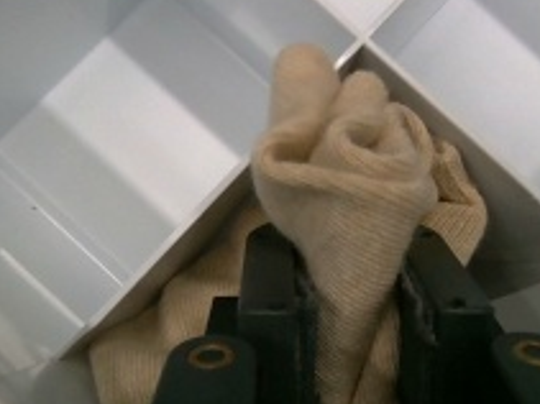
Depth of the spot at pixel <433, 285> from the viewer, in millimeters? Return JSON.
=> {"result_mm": 75}
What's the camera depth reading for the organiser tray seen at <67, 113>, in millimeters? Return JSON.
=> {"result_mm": 152}
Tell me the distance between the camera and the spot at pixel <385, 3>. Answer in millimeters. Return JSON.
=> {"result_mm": 161}
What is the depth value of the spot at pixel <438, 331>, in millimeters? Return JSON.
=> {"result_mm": 69}
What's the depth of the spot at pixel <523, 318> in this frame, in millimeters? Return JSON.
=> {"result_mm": 108}
